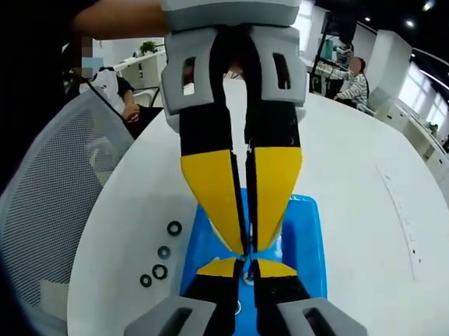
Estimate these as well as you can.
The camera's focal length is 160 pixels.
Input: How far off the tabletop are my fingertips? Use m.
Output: 0.051
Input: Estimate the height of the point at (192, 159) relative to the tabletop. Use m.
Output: 0.141
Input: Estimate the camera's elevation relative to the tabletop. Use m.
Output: 0.187
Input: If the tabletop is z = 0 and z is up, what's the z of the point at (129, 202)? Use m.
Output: 0.000
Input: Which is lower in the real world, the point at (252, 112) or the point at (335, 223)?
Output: point at (335, 223)
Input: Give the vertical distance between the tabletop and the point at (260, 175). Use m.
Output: 0.138
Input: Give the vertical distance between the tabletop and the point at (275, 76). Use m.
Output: 0.169
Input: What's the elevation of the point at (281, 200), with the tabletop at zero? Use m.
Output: 0.131
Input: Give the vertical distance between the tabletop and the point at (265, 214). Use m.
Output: 0.127
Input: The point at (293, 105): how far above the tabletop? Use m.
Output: 0.159
